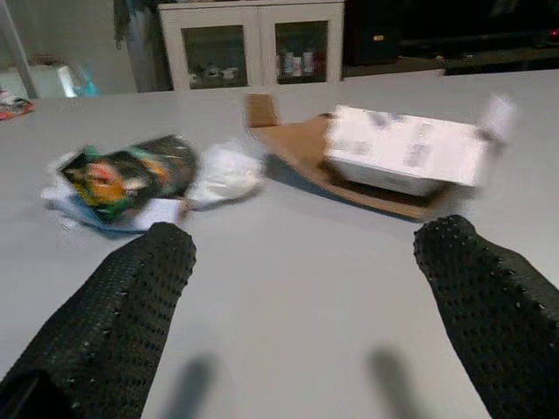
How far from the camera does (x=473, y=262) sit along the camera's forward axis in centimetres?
7.7

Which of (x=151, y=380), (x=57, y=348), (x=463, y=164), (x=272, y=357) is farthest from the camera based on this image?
(x=463, y=164)

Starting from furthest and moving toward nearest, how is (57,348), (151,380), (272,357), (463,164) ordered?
(463,164) > (272,357) > (151,380) > (57,348)

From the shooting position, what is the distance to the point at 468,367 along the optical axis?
3.09 inches

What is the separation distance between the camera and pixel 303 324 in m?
0.162

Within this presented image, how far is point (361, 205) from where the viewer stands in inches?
10.14

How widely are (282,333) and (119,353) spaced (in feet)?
0.343

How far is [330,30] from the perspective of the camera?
1323 mm

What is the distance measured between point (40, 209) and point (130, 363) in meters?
0.259

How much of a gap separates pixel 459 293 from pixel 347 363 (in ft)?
0.255

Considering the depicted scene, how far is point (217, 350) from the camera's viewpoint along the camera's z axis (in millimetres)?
152

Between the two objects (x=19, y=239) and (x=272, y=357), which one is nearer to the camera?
(x=272, y=357)

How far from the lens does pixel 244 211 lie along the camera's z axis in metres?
0.256

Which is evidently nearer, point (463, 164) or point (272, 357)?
point (272, 357)

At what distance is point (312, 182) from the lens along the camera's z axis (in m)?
0.292

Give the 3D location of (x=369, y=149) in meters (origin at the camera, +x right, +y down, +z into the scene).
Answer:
(0.066, -0.041, 0.254)

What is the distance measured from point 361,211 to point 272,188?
0.249 ft

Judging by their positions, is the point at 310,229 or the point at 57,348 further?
the point at 310,229

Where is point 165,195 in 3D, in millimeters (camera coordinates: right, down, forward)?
(-81, -8, 255)

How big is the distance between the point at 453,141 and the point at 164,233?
0.223 metres

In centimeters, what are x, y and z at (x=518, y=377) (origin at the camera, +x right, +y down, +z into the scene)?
(4.3, 3.1, 6.3)

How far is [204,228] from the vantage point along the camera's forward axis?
0.787 feet

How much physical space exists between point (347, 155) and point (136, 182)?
147 millimetres
